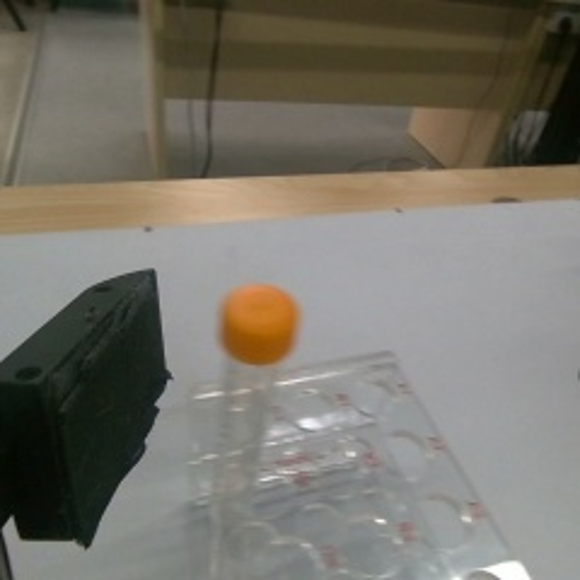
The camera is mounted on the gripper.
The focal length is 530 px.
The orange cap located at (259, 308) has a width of 1.9cm.
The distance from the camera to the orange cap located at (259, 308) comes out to 13.8cm.
